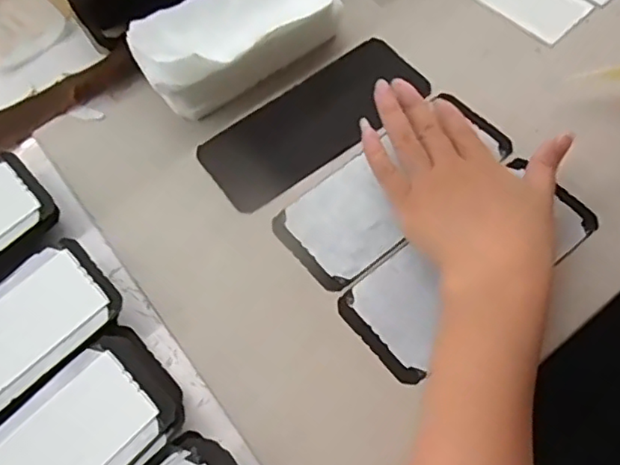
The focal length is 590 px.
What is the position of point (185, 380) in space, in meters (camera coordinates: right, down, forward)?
(-0.075, 0.089, 0.353)

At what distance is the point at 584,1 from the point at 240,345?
1.186 ft

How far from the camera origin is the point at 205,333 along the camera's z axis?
36.9 centimetres

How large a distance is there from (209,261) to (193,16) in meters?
0.18

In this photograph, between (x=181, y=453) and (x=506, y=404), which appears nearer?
(x=506, y=404)

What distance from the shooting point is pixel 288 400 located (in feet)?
1.12

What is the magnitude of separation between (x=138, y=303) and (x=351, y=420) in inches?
6.13

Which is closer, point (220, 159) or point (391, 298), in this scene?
point (391, 298)

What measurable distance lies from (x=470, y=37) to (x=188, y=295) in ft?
0.93

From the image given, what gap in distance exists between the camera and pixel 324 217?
1.294ft

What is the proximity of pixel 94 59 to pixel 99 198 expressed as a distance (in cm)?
13.4

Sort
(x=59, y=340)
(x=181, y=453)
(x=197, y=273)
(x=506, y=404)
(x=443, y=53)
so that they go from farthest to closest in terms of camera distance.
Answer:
(x=443, y=53) > (x=197, y=273) > (x=59, y=340) > (x=181, y=453) > (x=506, y=404)

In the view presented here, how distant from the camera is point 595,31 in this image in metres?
0.44

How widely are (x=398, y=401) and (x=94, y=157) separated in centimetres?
27.6

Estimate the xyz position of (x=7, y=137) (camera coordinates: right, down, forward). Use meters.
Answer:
(-0.226, -0.071, 0.446)

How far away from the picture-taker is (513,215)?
1.053 ft

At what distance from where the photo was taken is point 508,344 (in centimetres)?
28.4

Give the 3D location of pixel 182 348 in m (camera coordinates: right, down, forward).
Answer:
(-0.079, 0.072, 0.364)

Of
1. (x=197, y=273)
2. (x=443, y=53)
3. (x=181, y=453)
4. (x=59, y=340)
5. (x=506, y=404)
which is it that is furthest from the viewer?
(x=443, y=53)

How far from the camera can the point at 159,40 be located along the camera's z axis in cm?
41.8

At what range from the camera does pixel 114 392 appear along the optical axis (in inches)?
12.98

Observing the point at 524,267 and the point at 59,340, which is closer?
the point at 524,267

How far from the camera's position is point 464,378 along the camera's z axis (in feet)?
0.94
